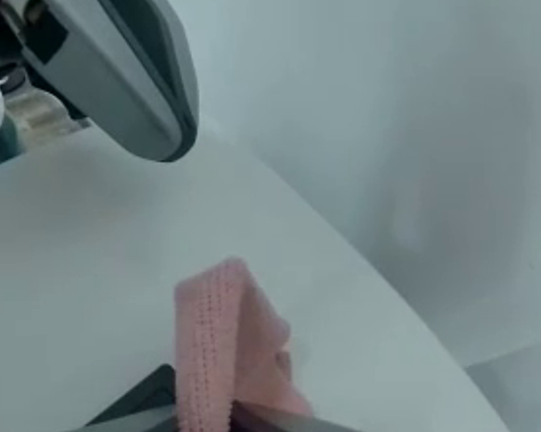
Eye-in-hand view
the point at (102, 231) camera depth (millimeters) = 157
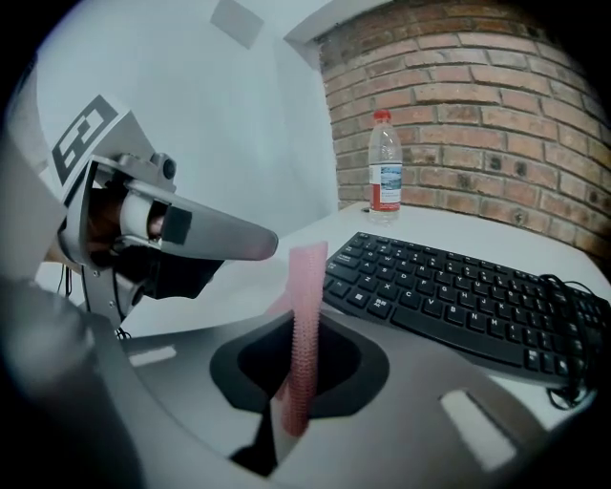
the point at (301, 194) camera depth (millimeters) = 478
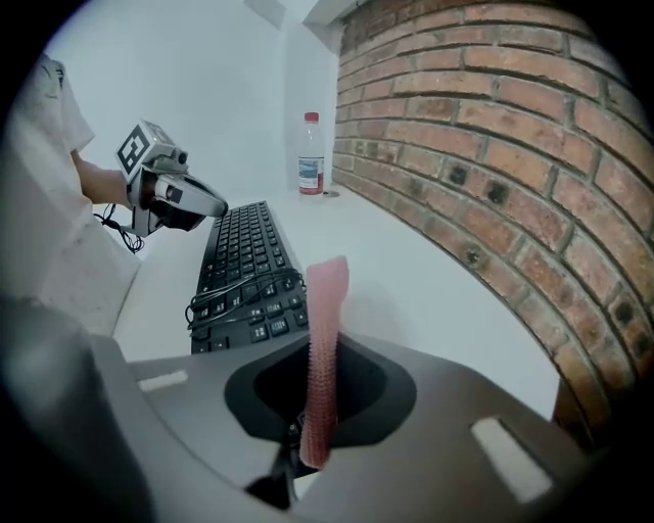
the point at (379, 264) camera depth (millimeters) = 243
